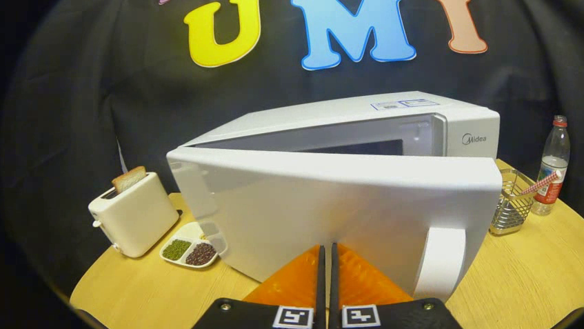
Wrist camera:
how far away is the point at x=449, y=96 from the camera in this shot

52.8 cm

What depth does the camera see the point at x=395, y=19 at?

48.1 cm

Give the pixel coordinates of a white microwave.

x=462, y=132

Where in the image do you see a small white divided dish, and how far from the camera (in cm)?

x=188, y=245, 43.1 cm

